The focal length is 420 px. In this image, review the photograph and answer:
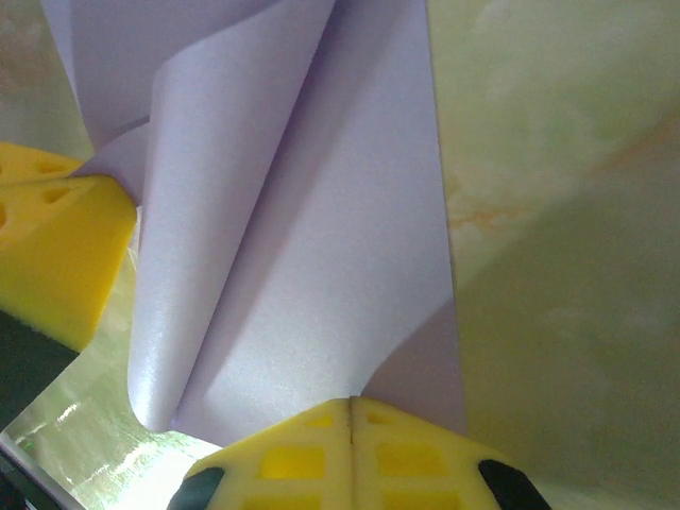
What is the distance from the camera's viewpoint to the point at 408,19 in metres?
0.061

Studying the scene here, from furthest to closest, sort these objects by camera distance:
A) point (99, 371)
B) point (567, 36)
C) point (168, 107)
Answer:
1. point (99, 371)
2. point (168, 107)
3. point (567, 36)

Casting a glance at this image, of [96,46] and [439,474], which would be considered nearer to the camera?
[439,474]

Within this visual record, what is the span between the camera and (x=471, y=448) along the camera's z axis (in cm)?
6.7

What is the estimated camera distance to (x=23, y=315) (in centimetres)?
8.4

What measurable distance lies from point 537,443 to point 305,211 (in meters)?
0.060

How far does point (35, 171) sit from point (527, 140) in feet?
0.347

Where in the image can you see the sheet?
(320, 244)

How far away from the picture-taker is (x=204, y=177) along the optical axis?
0.258 ft

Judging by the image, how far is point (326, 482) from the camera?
2.34 inches

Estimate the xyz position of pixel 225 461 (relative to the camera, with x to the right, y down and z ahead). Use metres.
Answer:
(-0.019, 0.033, 0.066)

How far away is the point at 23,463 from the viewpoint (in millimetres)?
322

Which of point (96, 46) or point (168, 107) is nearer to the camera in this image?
point (168, 107)

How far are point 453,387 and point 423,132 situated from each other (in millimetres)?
47

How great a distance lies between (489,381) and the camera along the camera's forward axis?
7.3 cm

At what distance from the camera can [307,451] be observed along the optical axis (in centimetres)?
7.1

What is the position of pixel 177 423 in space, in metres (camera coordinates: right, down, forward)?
(-0.057, 0.058, 0.142)

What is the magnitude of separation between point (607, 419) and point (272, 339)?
0.069 meters
